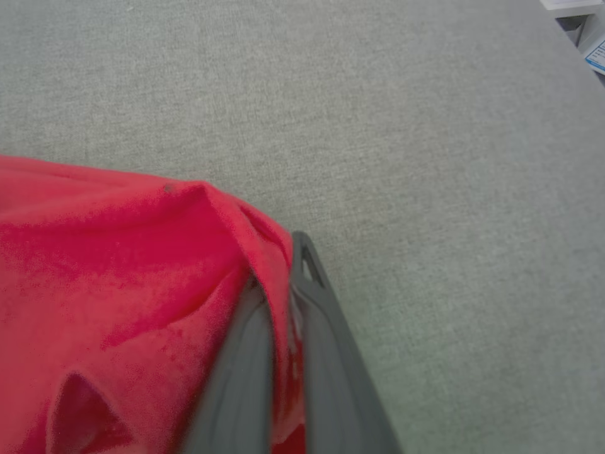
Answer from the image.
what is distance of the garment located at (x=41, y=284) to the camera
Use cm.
10.4 cm.
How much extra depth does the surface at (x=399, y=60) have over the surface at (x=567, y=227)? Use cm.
2.8 cm.
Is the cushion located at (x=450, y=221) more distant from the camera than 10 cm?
Yes.
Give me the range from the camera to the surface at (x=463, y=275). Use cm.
14.6 cm.
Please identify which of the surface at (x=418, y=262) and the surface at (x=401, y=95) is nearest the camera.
The surface at (x=418, y=262).
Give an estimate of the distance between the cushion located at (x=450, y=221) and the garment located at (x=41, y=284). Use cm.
17.6 cm.
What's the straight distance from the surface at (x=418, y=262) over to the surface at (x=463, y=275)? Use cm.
2.1 cm.
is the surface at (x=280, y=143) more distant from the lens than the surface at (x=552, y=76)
No.
